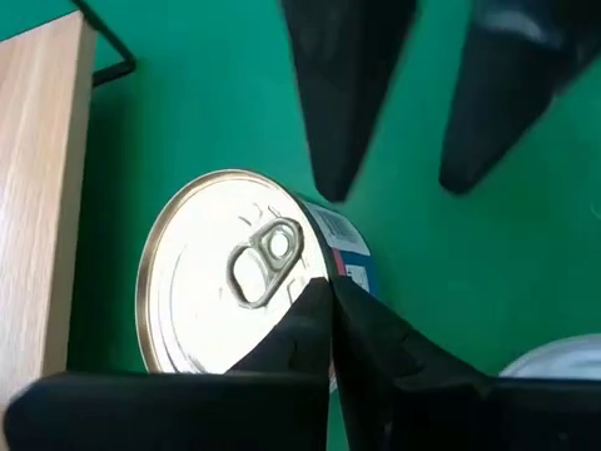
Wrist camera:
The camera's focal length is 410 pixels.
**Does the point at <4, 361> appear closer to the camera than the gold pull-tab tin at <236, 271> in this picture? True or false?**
false

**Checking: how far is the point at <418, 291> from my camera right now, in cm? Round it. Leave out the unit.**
17

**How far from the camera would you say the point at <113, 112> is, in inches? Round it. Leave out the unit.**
10

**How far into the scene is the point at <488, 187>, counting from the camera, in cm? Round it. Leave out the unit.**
18

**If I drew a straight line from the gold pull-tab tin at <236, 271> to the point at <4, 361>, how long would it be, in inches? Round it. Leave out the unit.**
4

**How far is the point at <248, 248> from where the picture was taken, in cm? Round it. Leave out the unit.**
12

